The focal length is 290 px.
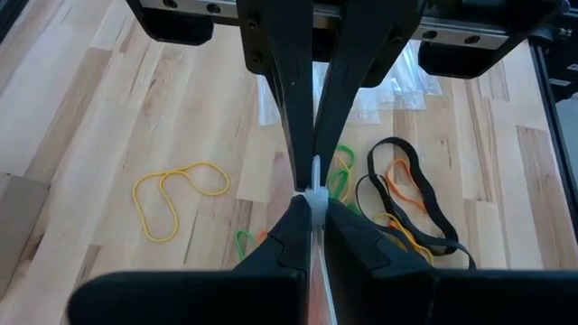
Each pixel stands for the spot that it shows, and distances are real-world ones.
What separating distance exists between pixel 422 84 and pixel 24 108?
1.606 feet

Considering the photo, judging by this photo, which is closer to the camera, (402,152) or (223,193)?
(223,193)

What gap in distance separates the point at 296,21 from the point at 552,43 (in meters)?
0.63

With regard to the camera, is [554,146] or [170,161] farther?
[554,146]

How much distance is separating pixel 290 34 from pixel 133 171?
0.893ft

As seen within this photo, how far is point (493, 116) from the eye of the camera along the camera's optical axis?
1.315 ft

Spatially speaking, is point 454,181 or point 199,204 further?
point 454,181

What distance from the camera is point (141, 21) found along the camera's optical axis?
0.14m

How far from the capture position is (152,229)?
0.29m

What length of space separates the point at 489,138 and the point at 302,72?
0.38 metres

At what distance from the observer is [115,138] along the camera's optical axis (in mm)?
325

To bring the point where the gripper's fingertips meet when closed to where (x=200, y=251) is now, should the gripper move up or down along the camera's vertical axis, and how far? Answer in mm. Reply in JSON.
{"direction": "down", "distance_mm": 68}

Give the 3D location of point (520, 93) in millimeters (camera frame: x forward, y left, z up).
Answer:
(422, -335, 104)

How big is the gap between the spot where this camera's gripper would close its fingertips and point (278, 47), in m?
0.07

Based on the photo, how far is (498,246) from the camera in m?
0.33

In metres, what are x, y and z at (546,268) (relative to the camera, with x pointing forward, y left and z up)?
(0.329, -0.291, -0.118)

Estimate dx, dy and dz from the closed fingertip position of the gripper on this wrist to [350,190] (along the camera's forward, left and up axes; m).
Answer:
(0.223, -0.058, -0.011)

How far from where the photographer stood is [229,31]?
0.40 metres

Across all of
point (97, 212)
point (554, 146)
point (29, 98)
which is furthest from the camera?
point (554, 146)

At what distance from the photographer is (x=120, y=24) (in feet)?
1.25

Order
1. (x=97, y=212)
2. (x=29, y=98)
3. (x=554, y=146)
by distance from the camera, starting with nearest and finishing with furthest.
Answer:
(x=97, y=212)
(x=29, y=98)
(x=554, y=146)

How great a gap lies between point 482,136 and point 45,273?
0.52m

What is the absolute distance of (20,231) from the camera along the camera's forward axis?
0.27m

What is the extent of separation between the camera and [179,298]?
0.03 metres

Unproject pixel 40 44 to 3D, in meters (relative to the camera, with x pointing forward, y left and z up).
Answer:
(0.357, 0.310, 0.148)

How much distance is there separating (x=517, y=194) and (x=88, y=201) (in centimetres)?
49.4

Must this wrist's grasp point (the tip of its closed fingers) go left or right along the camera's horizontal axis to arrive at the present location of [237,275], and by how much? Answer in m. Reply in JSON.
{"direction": "left", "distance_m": 0.017}
